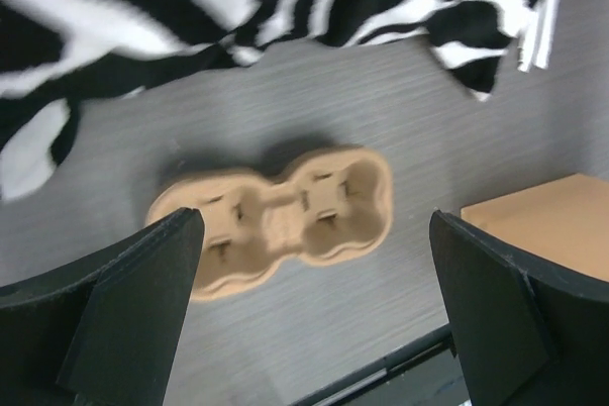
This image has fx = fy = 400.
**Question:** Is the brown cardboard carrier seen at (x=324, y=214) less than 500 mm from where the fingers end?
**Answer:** yes

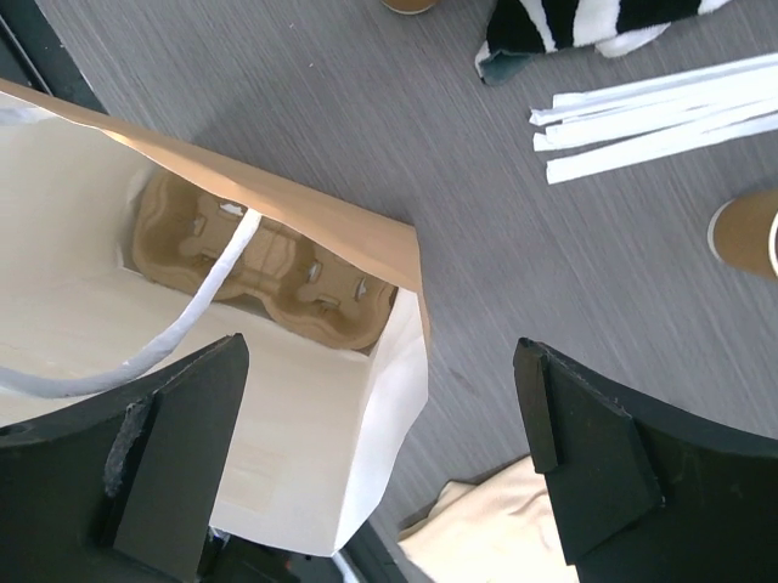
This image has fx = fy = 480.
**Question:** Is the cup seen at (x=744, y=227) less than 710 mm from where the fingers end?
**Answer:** yes

